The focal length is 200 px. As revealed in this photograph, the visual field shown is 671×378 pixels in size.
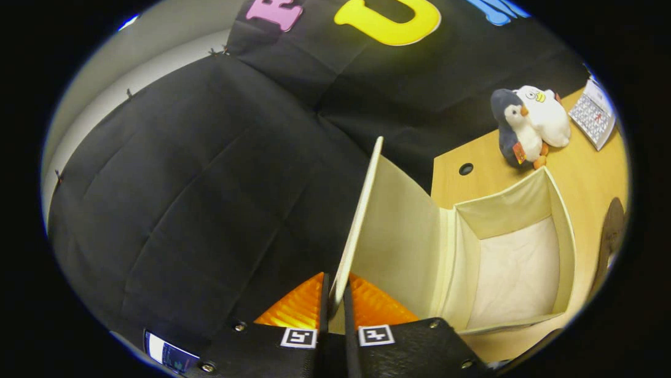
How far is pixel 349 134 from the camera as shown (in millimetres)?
901

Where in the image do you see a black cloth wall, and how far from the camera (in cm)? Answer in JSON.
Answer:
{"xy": [201, 200], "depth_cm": 53.1}

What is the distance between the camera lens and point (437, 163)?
2.483ft

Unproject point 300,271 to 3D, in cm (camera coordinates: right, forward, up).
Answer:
(-12.2, 64.7, -33.4)

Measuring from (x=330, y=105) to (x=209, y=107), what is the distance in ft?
1.65

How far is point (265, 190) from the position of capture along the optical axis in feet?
2.15

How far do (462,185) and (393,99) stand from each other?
1.417ft

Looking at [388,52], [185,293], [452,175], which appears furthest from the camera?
[452,175]

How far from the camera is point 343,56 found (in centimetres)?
58.8

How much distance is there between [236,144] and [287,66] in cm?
45.1

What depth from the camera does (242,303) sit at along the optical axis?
0.50 m

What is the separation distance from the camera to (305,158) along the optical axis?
0.76 metres

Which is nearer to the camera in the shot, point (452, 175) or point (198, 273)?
point (198, 273)

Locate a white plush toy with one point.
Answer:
(550,117)

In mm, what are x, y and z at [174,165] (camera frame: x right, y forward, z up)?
(-517, 495, 92)

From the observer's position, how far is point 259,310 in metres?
0.52

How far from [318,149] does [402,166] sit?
0.42 m

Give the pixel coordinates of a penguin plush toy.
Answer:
[518, 129]

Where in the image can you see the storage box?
(563,242)

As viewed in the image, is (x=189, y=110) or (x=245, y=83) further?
(x=245, y=83)

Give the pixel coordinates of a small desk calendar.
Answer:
(595,114)

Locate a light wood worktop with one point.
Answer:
(588,175)

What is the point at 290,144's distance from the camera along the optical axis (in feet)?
2.43
